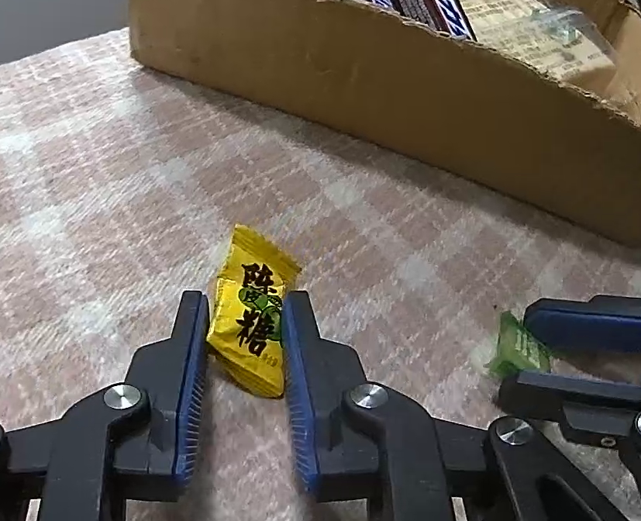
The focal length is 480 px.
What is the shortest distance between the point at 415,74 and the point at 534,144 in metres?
0.053

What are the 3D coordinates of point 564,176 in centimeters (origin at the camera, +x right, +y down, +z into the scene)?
(9.7, -2.9, 16.8)

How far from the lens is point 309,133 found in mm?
182

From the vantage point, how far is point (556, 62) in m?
0.191

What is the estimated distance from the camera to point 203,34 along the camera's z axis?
0.153m

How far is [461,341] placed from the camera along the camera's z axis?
151 mm

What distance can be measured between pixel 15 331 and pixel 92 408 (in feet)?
0.200

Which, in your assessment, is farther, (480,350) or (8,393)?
(480,350)

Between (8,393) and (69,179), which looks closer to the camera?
(8,393)

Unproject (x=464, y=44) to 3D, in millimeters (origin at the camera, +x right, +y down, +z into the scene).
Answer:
(46, -62, 129)

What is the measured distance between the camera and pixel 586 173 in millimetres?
163

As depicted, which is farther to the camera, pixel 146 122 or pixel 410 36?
pixel 146 122

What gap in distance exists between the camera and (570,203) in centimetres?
18.2

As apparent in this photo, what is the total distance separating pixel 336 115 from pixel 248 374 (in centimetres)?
10.2

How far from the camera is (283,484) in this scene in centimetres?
11.5

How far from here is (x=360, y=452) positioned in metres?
0.078

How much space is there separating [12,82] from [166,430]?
168 mm

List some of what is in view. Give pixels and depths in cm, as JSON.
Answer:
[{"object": "box", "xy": [410, 85], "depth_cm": 15.0}, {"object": "yellow candy", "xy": [251, 319], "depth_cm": 12.7}]
